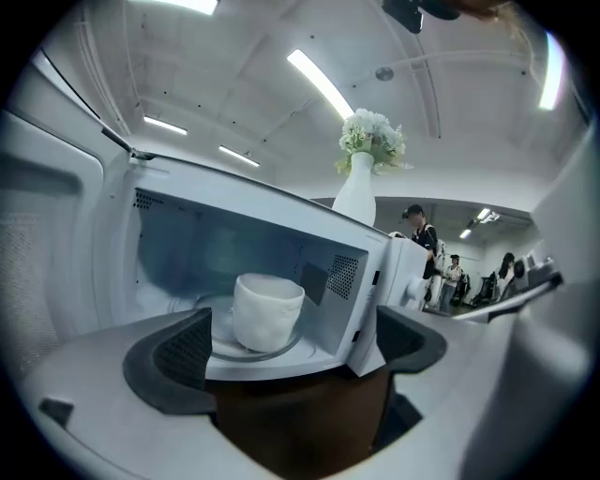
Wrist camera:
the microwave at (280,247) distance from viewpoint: 0.412 m
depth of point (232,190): 0.116 m
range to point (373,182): 2.572 m
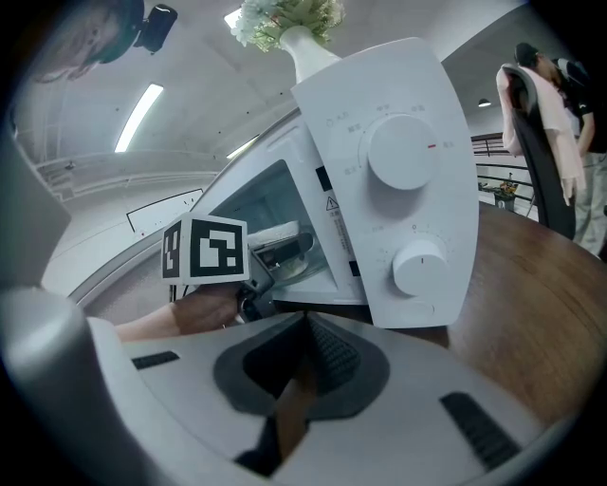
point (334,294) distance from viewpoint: 0.200 m
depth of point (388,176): 0.064 m
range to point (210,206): 0.220 m
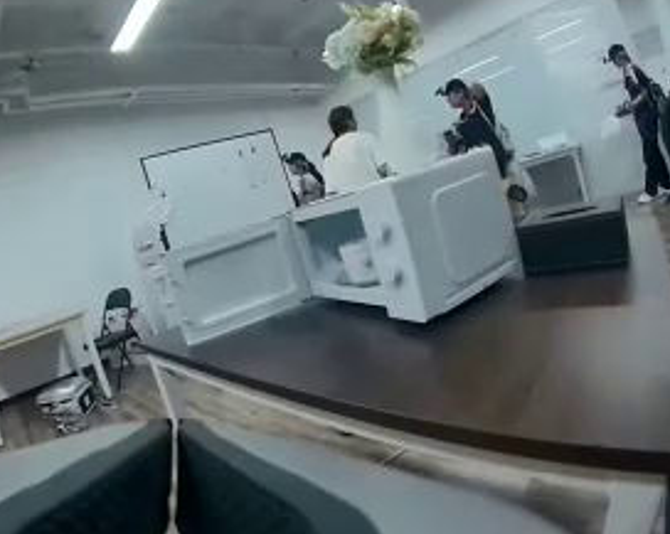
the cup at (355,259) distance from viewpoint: 0.872 m
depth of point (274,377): 0.630 m
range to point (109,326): 3.053 m
